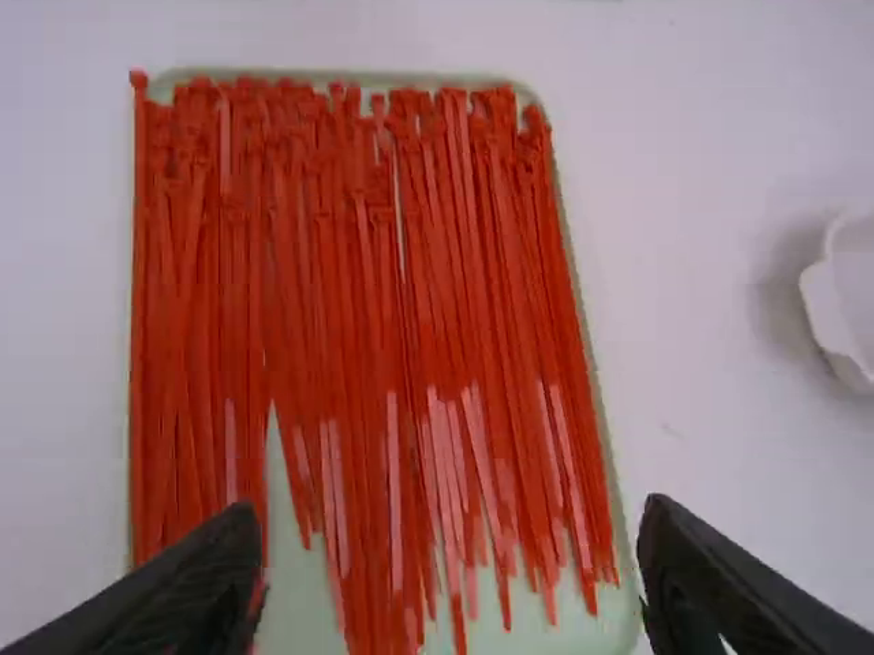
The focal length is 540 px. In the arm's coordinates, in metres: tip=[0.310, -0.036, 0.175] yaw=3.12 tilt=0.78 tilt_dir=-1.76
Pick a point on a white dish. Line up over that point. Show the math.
White dish: at (840, 314)
Where the gripper would land: (386, 509)
Error right in the picture ≈ 0.281 m
Error up in the picture ≈ 0.117 m
Picture right, in the arm's axes = (cos(yaw), sin(yaw)) = (cos(3.12), sin(3.12)) = (-1.000, 0.022)
Picture up, in the arm's axes = (-sin(yaw), cos(yaw)) = (-0.022, -1.000)
Move = error right × picture right + error up × picture up = 0.281 × (-1.000, 0.022) + 0.117 × (-0.022, -1.000) = (-0.284, -0.111) m
New position = tip + move = (0.310, -0.036) + (-0.284, -0.111) = (0.026, -0.147) m
Length of the move = √((-0.284)² + (-0.111)²) = 0.305 m
Lined up already (within 0.02 m)? 0.305 ≥ 0.02, so no
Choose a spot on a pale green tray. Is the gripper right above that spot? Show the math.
Pale green tray: at (601, 621)
Where the gripper would land: (386, 509)
Error right in the picture ≈ 0.122 m
Error up in the picture ≈ -0.060 m
Picture right, in the arm's axes = (cos(yaw), sin(yaw)) = (cos(3.12), sin(3.12)) = (-1.000, 0.022)
Picture up, in the arm's axes = (-sin(yaw), cos(yaw)) = (-0.022, -1.000)
Move = error right × picture right + error up × picture up = 0.122 × (-1.000, 0.022) + (-0.060) × (-0.022, -1.000) = (-0.121, 0.063) m
New position = tip + move = (0.310, -0.036) + (-0.121, 0.063) = (0.189, 0.027) m
Length of the move = √((-0.121)² + 0.063²) = 0.136 m
Lined up (within 0.02 m)? 0.136 ≥ 0.02, so no
